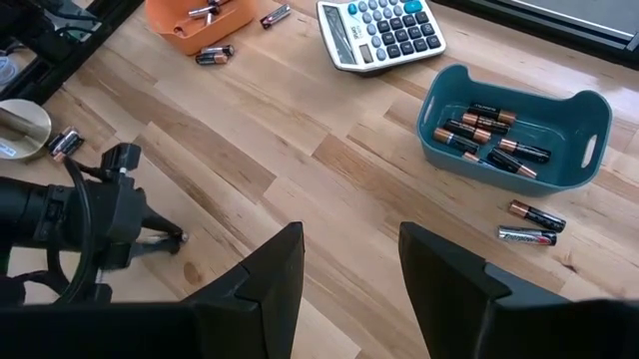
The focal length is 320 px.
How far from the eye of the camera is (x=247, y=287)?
63 mm

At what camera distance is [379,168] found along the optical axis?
14.90 inches

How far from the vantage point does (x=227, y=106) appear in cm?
46.2

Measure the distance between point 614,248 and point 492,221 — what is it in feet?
0.344

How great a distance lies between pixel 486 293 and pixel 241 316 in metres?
0.045

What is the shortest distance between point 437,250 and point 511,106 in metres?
0.330

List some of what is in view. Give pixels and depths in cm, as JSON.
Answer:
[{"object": "calculator", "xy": [380, 30], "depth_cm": 41.5}]

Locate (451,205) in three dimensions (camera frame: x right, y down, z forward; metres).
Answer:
(0.135, 0.027, 0.346)

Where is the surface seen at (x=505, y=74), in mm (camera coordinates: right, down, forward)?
(214, -127, 383)

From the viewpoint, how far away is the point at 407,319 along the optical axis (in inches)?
12.51

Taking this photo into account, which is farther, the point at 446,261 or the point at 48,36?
the point at 48,36

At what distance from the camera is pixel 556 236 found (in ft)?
0.994

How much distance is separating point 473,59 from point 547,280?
0.264m

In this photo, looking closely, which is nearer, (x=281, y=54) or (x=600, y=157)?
(x=600, y=157)

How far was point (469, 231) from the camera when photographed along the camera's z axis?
0.333m

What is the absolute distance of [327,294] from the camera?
0.343 meters

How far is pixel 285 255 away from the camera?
0.257 feet

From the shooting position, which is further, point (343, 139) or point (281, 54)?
point (281, 54)
